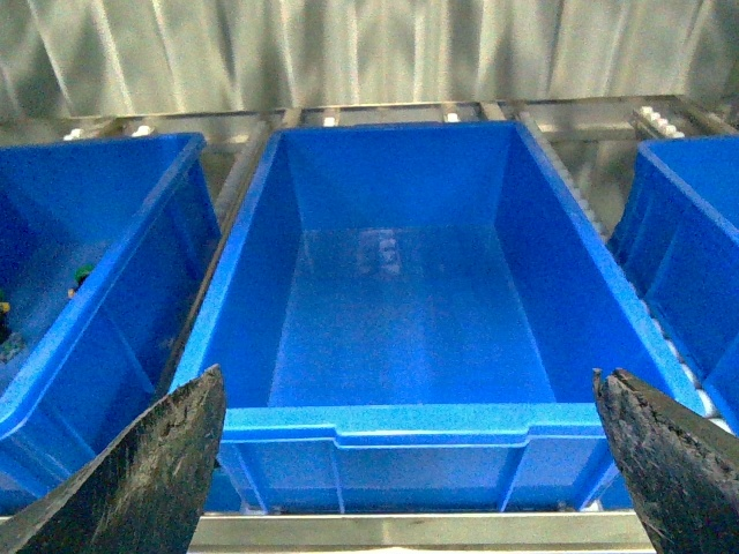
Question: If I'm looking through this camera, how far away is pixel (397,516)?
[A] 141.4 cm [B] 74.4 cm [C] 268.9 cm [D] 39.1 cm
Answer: [D] 39.1 cm

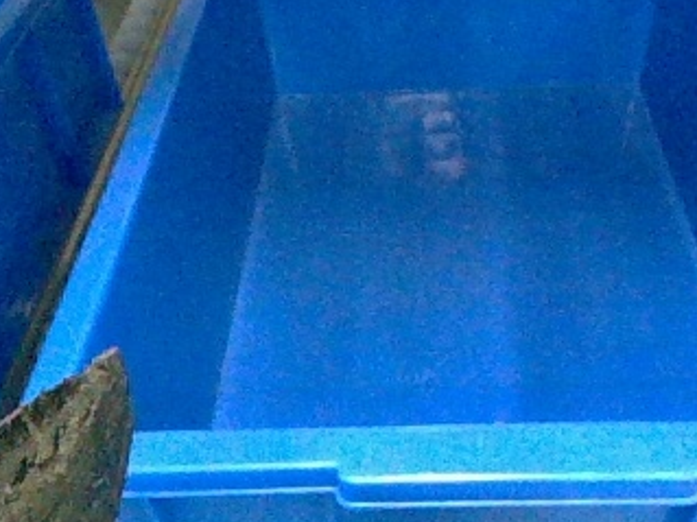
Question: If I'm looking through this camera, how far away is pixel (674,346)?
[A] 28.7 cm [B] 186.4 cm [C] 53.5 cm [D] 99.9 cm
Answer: [C] 53.5 cm

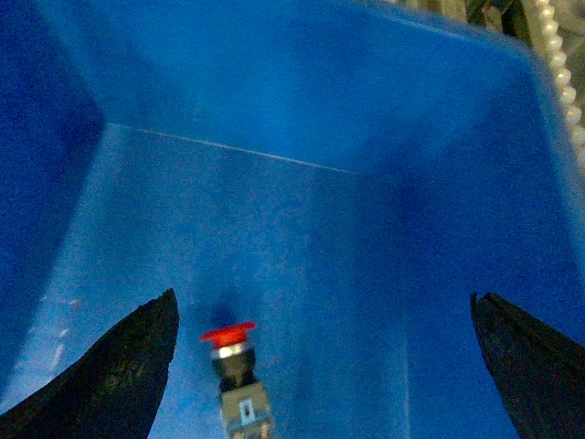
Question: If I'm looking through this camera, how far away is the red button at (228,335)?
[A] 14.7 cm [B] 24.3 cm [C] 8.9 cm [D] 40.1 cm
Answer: [B] 24.3 cm

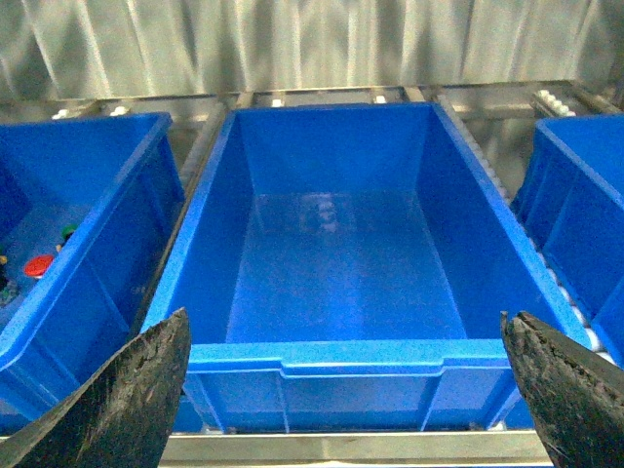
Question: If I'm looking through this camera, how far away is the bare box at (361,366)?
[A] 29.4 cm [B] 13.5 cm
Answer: [A] 29.4 cm

